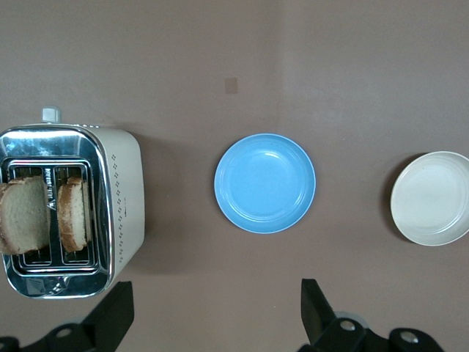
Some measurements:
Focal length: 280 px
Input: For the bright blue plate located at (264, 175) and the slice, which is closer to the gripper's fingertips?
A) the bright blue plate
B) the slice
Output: B
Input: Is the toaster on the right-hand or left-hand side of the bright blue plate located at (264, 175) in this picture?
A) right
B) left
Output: B
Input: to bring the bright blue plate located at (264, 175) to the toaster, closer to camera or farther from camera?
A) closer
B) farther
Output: A
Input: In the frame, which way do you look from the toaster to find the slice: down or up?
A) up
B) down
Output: B
